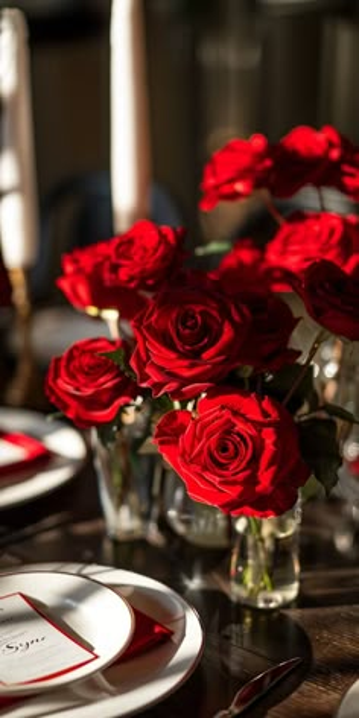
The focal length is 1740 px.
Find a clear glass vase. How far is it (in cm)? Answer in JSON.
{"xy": [123, 475], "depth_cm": 121.1}
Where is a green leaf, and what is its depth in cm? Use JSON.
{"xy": [321, 451], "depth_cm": 108.2}
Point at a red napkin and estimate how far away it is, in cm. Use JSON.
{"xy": [145, 635], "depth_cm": 103.9}
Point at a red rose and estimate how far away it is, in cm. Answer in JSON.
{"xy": [235, 452], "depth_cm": 99.7}
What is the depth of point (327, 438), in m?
1.084
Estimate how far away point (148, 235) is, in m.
1.111
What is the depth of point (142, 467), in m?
1.209
